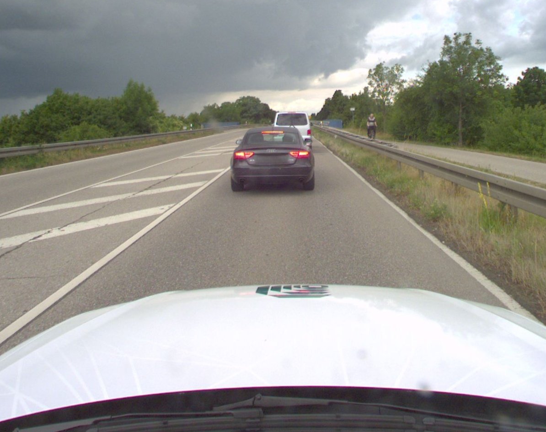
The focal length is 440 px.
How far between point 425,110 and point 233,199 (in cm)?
2175

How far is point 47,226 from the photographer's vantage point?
6933 mm

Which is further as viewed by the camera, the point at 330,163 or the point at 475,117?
the point at 475,117

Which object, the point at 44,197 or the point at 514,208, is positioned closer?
the point at 514,208

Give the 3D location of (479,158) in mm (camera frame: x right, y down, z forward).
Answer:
(7710, -2116, 16229)

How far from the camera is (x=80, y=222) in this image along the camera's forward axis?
23.1 ft

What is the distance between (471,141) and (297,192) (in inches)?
717

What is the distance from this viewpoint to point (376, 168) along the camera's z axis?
1163cm

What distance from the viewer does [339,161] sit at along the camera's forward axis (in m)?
15.8

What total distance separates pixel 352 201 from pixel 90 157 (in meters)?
15.2

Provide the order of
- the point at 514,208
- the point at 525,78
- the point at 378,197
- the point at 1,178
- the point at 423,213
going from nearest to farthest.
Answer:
the point at 514,208
the point at 423,213
the point at 378,197
the point at 1,178
the point at 525,78

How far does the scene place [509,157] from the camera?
53.7ft

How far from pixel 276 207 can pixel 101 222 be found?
2832 millimetres

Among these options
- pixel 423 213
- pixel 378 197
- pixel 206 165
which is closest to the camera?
pixel 423 213

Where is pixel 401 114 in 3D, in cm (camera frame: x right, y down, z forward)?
(979, -755, 3258)

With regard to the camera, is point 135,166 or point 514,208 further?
point 135,166

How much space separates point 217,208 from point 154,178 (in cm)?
492

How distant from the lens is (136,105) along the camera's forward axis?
37.1m

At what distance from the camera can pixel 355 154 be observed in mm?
16090

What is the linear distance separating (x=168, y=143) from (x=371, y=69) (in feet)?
61.6

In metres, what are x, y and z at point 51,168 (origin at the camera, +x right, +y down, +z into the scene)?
(-7.78, -1.71, 15.87)

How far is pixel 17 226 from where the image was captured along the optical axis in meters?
7.05

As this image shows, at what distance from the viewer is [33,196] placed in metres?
9.64
